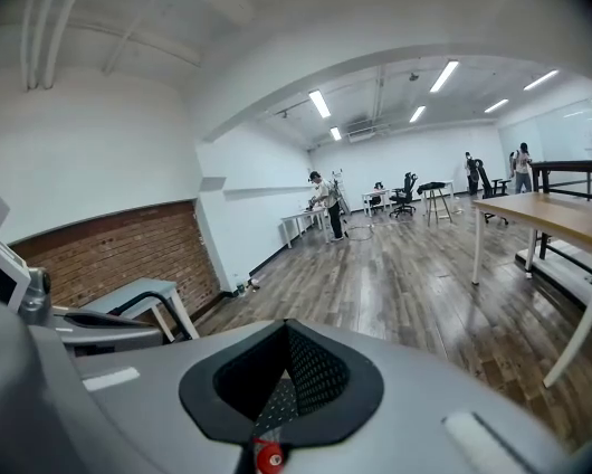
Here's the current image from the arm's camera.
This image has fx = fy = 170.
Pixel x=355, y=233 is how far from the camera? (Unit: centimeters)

375 cm

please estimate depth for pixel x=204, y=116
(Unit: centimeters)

161 cm

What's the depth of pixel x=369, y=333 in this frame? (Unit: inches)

42 in

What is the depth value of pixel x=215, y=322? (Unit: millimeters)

1602 mm

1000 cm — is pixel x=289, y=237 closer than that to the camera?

Yes

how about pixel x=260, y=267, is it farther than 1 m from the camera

Yes

